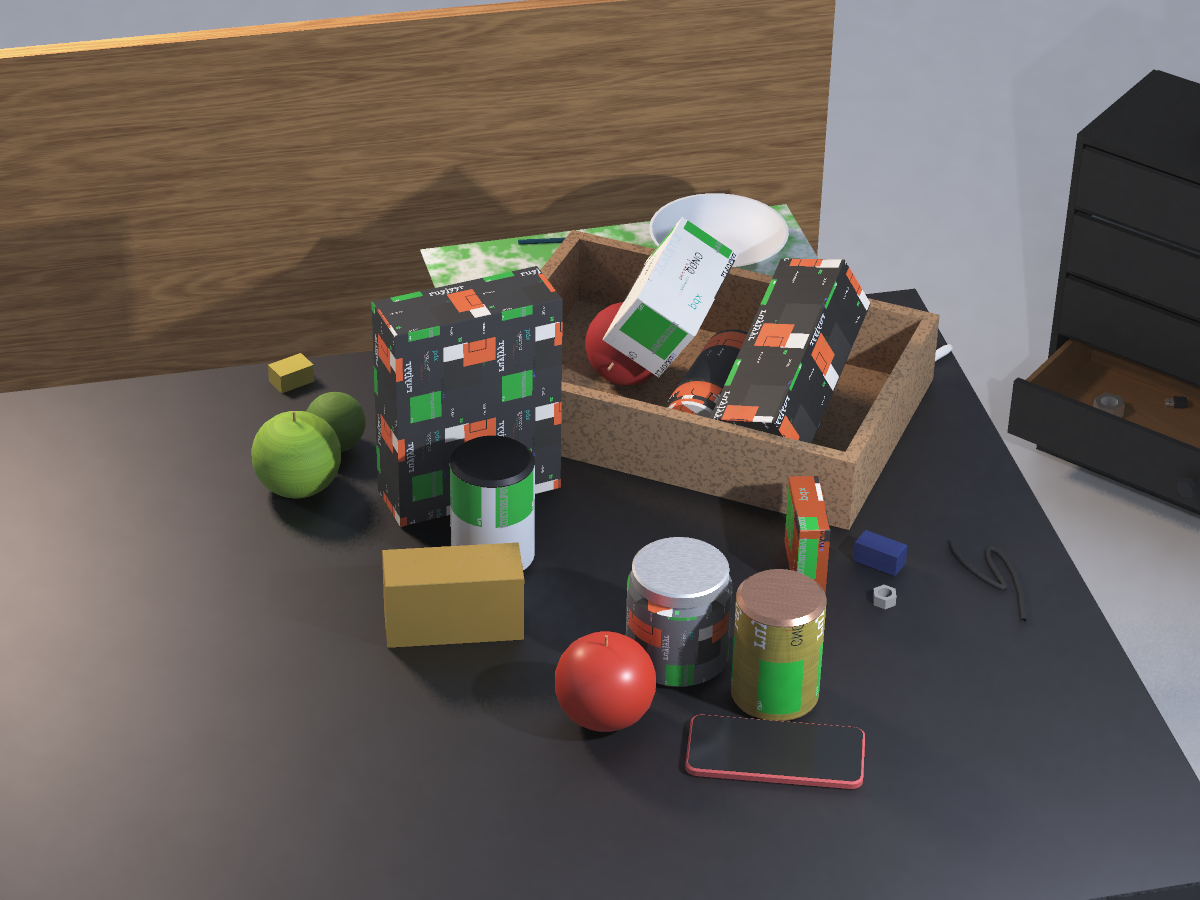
The bowl at (x=728, y=225) and the surface at (x=337, y=452) are 0.59 m apart.
The bowl at (x=728, y=225) lies at roughly 3.04 m from the camera.
By my estimate, the block at (x=453, y=594) is 2.48 m from the camera.
